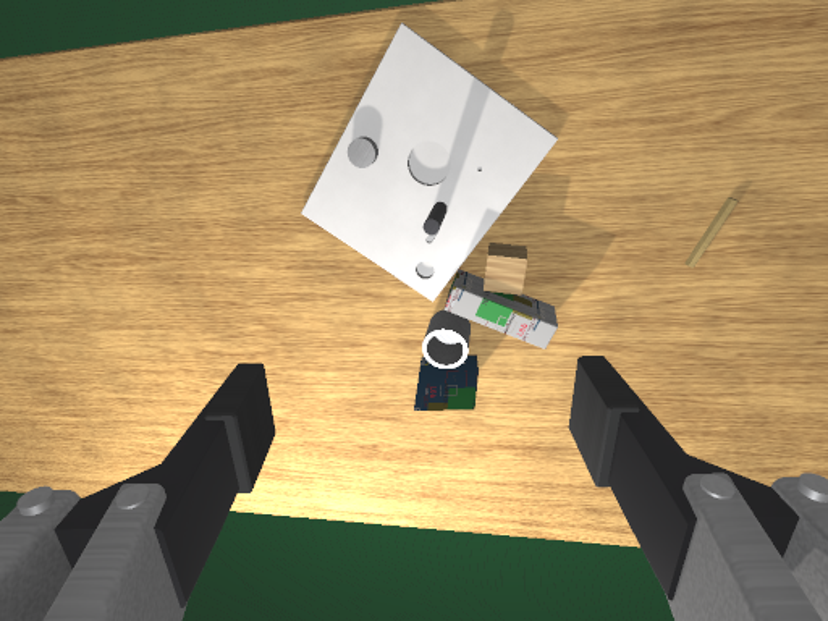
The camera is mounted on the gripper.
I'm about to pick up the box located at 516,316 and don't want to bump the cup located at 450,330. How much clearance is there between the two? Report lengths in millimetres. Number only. 18
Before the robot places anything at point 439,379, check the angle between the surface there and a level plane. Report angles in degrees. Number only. 72
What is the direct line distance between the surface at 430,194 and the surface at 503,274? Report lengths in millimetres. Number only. 104
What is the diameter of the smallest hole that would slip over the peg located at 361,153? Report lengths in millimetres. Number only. 27
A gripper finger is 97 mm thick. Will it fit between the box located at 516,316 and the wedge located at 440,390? no
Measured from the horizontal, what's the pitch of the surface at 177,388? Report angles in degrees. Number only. 0
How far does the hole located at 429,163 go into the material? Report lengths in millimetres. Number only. 8
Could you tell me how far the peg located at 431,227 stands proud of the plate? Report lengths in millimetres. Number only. 60
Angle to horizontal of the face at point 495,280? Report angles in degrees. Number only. 0
